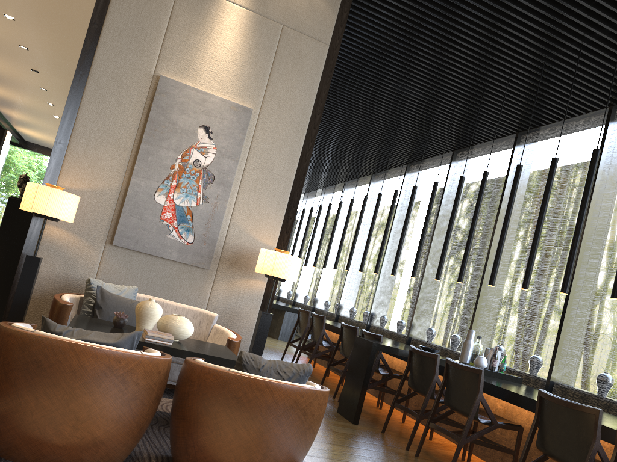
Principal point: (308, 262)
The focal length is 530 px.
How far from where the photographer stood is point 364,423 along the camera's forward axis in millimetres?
5016

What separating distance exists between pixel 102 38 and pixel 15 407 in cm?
333

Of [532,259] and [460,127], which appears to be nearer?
[532,259]

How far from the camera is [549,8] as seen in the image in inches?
183

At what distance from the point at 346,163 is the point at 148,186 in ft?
23.8

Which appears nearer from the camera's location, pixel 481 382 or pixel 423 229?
pixel 481 382

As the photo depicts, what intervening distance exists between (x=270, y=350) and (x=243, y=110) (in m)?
4.89

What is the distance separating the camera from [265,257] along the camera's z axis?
4512 mm

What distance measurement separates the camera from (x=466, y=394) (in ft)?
13.3

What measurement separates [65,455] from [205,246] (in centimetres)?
259

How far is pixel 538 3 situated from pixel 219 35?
279 centimetres

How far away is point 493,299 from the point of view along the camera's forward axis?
7080 millimetres

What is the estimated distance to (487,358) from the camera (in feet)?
18.1

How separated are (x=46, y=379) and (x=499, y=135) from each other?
23.1ft

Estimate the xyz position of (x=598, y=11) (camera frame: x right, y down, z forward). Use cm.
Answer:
(241, -210, 445)

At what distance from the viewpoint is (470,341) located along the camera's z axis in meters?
5.43

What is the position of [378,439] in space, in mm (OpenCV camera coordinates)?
(593, 1498, 4510)

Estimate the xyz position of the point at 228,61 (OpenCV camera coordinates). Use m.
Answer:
(-0.71, -1.80, 4.76)

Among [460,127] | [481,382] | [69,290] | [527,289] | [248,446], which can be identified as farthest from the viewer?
[460,127]

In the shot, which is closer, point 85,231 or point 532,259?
point 85,231

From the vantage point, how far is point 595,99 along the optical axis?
19.5 ft

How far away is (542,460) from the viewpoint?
3.40 m

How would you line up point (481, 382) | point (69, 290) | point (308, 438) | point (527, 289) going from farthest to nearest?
point (527, 289)
point (69, 290)
point (481, 382)
point (308, 438)
